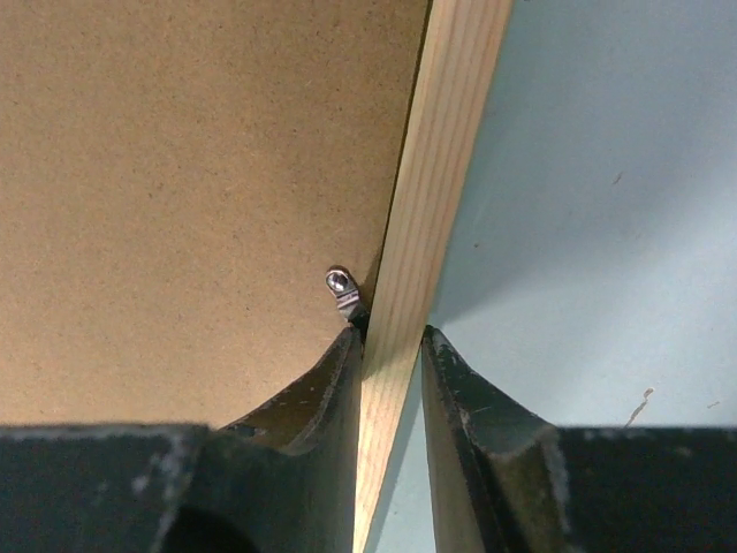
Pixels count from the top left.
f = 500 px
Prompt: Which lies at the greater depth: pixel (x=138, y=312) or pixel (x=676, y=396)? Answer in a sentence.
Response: Pixel (x=138, y=312) is more distant.

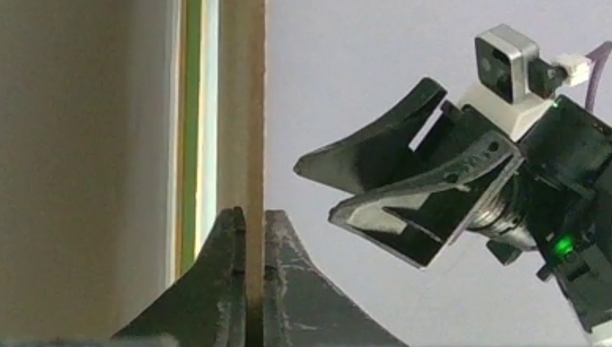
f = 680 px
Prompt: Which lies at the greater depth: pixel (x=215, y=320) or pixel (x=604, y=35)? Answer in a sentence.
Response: Pixel (x=604, y=35) is more distant.

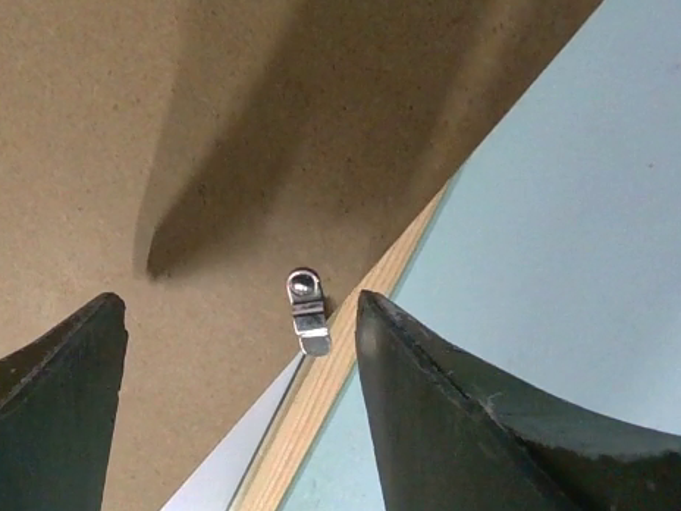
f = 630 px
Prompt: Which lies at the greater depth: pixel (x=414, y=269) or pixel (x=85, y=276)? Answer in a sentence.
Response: Pixel (x=414, y=269) is more distant.

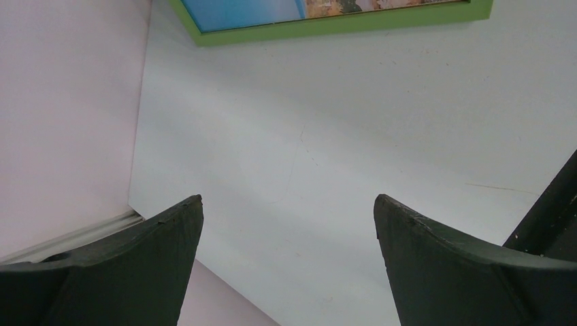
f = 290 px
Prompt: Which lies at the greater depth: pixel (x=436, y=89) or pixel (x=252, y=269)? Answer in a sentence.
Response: Pixel (x=252, y=269) is more distant.

